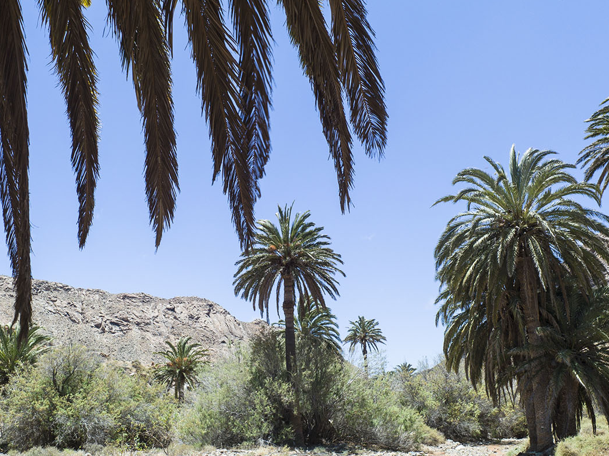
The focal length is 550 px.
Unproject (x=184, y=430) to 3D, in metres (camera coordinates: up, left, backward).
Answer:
(-10.02, 5.94, -26.69)

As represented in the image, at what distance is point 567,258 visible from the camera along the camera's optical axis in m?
21.4

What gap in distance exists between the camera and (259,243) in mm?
30094

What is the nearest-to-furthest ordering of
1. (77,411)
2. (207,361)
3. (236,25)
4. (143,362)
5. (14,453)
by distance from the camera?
(236,25), (14,453), (77,411), (207,361), (143,362)

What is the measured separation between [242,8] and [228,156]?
34.6 inches

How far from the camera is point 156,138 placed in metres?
3.53

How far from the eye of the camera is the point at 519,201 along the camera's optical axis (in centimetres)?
2201

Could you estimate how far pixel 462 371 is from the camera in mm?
39572

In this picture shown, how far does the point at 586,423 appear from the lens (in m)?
29.9

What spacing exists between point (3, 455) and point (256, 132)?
21457 mm

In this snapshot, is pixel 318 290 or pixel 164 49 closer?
pixel 164 49

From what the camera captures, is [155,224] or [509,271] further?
[509,271]

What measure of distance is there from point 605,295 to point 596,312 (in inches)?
39.5

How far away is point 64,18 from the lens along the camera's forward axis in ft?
10.2

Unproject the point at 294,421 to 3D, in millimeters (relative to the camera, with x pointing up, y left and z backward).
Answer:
(-10036, 584, -28363)

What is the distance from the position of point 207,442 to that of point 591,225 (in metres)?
19.6

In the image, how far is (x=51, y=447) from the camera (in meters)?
16.7

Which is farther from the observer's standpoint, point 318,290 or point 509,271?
point 318,290

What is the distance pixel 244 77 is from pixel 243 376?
2721 cm

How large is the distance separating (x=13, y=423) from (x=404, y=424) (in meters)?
20.0

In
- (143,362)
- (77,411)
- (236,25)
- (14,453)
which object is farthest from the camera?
(143,362)

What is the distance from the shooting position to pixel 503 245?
69.3ft

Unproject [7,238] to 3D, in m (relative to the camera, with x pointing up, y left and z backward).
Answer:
(-0.06, 1.78, -3.20)
